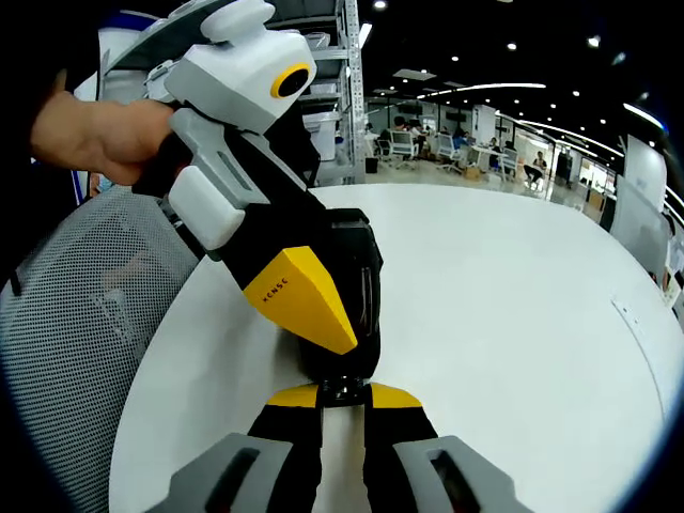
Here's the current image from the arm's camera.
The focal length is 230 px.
Which has the lower depth value, the spot at (466, 214) or the spot at (395, 102)? Reply in plain English. In this photo, of the spot at (466, 214) and the spot at (395, 102), the one closer to the camera is the spot at (466, 214).
Which has the lower depth value, the spot at (500, 151) or the spot at (462, 353)? Reply in plain English. In this photo, of the spot at (500, 151) and the spot at (462, 353), the one closer to the camera is the spot at (462, 353).
Which has the lower depth value, the spot at (330, 126) or the spot at (407, 152)? Reply in plain English. In this photo, of the spot at (330, 126) and the spot at (407, 152), the one closer to the camera is the spot at (330, 126).
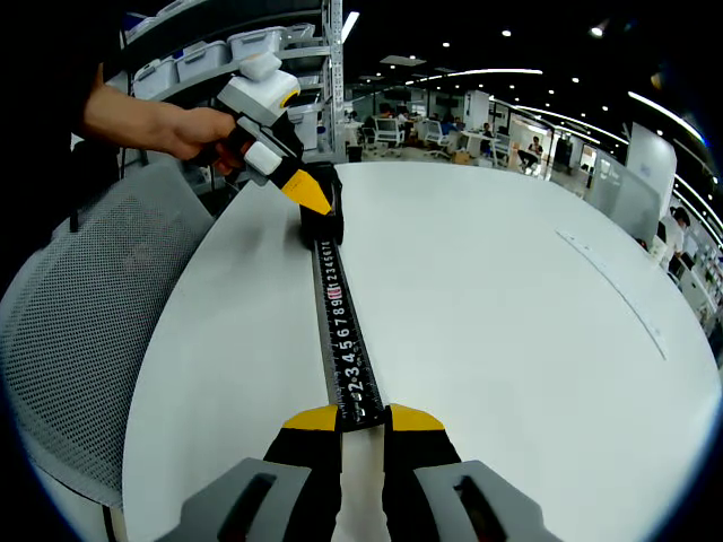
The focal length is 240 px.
Which has the lower depth value, the spot at (451, 262) or the spot at (445, 149)? Reply in plain English. In this photo, of the spot at (451, 262) and the spot at (445, 149), the one closer to the camera is the spot at (451, 262).
Which has the lower depth value, the spot at (210, 229) or the spot at (503, 372)? Reply in plain English. In this photo, of the spot at (210, 229) and the spot at (503, 372), the one closer to the camera is the spot at (503, 372).
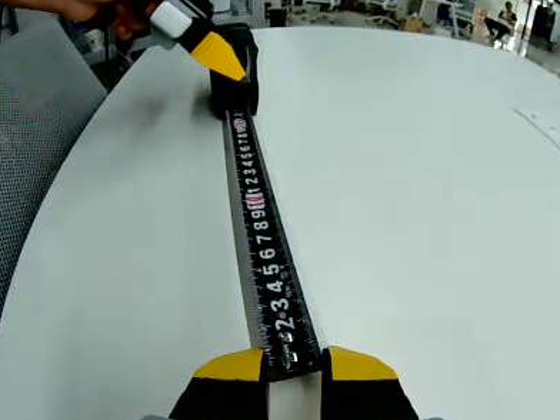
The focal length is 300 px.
Which has the lower depth value, the spot at (219, 12) or the spot at (452, 116)? Reply in plain English. In this photo, of the spot at (219, 12) and the spot at (452, 116), the one closer to the camera is the spot at (452, 116).
Which has the lower depth value, the spot at (285, 387) or the spot at (485, 117)? Reply in plain English. In this photo, of the spot at (285, 387) and the spot at (485, 117), the one closer to the camera is the spot at (285, 387).
